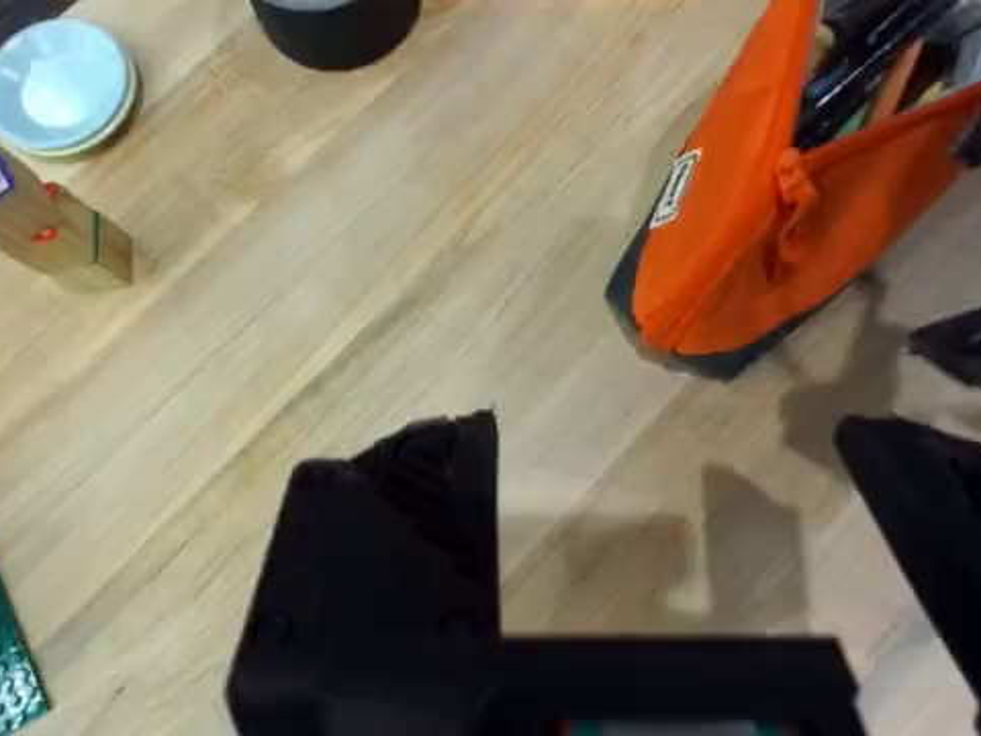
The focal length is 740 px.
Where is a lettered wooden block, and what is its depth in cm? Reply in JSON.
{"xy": [27, 211], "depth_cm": 32.0}
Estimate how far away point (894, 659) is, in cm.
32.8
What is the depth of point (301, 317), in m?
0.381
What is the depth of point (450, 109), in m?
0.404
